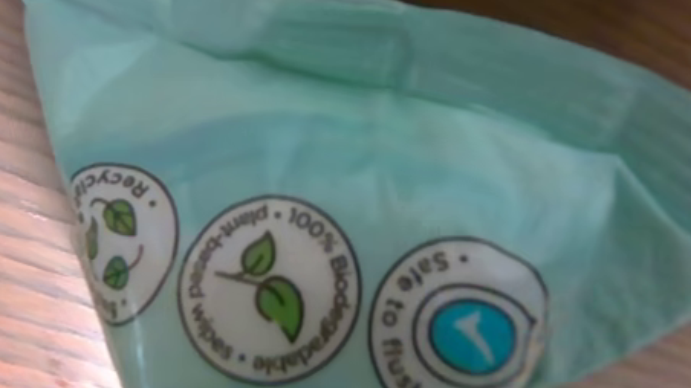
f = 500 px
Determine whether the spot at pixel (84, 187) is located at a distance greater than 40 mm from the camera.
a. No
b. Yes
b.
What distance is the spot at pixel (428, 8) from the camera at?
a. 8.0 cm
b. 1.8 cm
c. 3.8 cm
a.
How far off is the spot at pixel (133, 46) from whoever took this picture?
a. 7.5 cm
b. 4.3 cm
a.
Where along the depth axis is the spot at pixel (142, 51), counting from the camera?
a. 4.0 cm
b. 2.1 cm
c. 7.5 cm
c.
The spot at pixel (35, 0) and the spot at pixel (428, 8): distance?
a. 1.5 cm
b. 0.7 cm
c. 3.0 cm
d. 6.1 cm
d.
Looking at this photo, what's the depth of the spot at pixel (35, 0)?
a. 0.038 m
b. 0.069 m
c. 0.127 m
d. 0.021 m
b.
